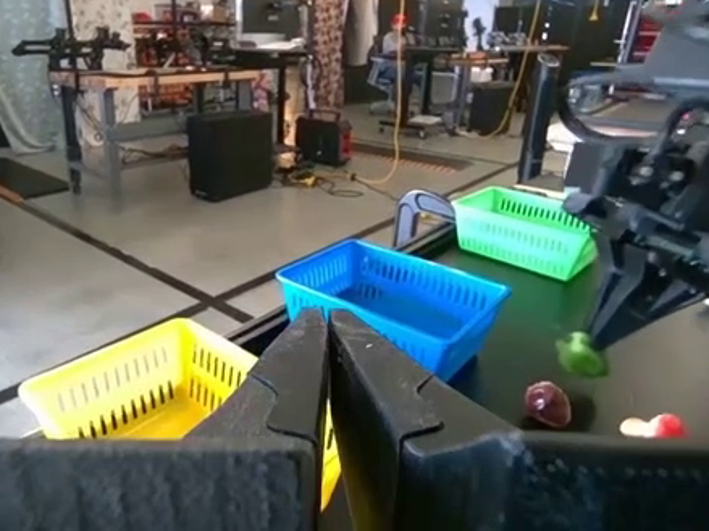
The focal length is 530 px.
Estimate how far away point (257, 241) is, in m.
3.030
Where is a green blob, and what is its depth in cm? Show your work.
Location: (582, 352)
Edges: (565, 336), (594, 377)
Apparent size = sqrt((594 - 565)^2 + (377 - 336)^2) = 50 px
True size ≈ 3.5 cm
Distance = focal length * true size / apparent size = 530 * 3.5 / 50 = 37.1 cm
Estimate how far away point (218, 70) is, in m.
3.872
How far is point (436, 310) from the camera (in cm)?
44.8
